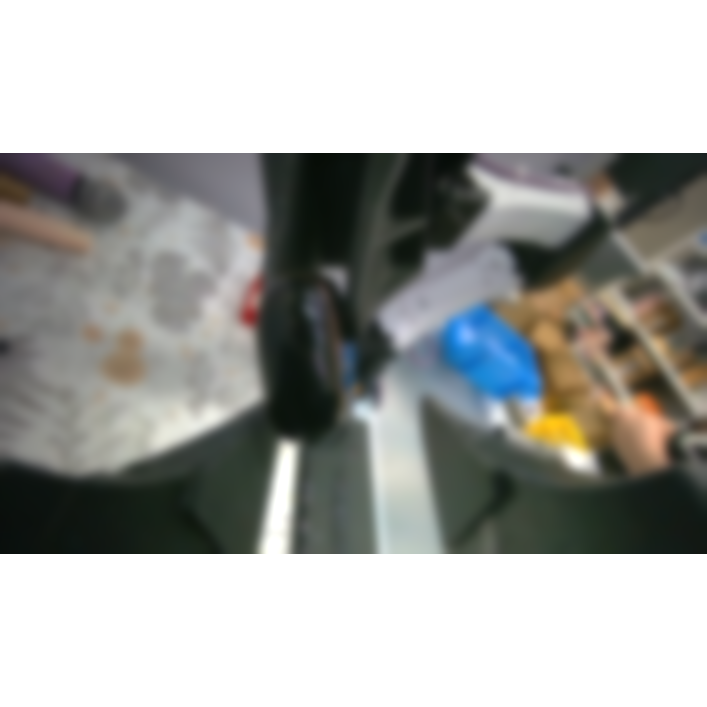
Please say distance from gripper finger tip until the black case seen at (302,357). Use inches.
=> 2.3
